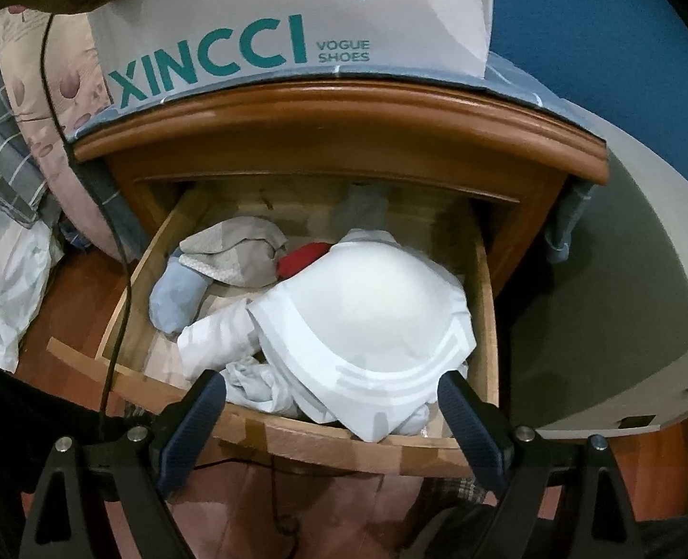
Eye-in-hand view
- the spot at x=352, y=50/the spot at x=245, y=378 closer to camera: the spot at x=352, y=50
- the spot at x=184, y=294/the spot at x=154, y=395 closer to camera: the spot at x=154, y=395
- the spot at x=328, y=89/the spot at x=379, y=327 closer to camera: the spot at x=328, y=89
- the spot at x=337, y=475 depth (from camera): 41.4 cm
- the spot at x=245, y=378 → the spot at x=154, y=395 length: 8.4 cm
